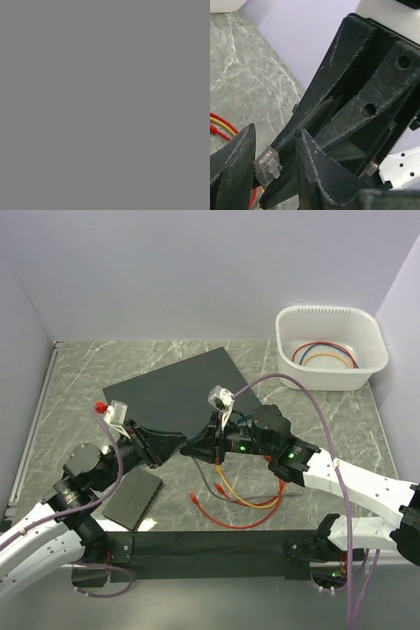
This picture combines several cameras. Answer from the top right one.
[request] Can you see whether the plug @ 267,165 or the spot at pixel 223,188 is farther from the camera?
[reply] Looks like the plug @ 267,165.
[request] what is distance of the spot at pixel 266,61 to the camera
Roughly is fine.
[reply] 76 cm.
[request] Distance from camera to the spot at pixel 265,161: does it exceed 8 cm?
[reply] yep
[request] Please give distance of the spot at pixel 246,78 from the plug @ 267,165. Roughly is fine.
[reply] Close to 53 cm.
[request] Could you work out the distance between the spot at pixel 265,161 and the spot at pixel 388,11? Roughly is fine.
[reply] That's roughly 12 cm.
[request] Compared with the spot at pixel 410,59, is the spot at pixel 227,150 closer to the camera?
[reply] yep
